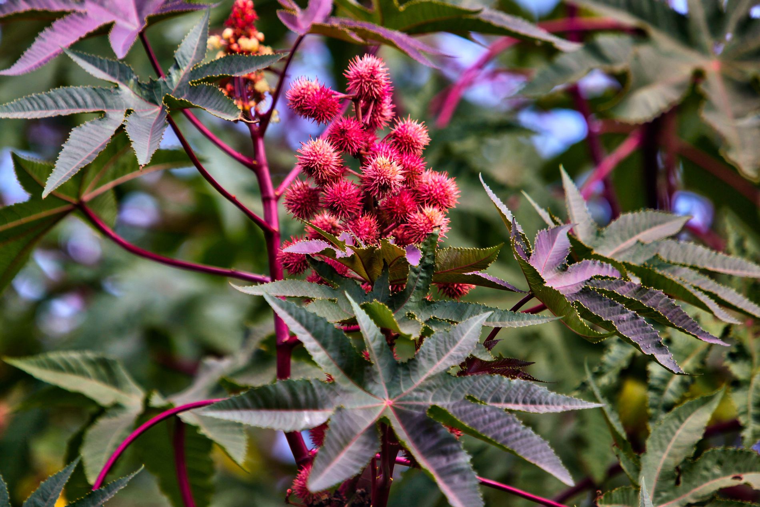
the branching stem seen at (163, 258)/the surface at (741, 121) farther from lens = surface at (741, 121)
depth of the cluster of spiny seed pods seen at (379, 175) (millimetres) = 421
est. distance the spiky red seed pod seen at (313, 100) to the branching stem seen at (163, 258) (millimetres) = 128
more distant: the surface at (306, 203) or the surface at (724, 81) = surface at (724, 81)
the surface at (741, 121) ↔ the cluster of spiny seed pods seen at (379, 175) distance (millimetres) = 340
